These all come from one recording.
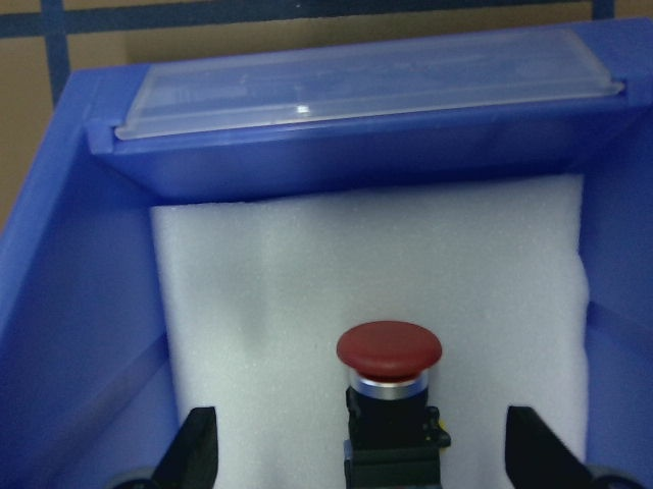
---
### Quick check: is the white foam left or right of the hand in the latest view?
right

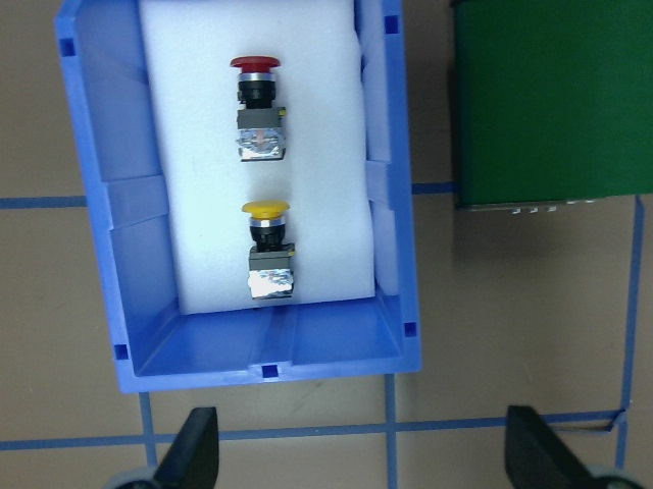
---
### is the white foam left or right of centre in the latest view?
left

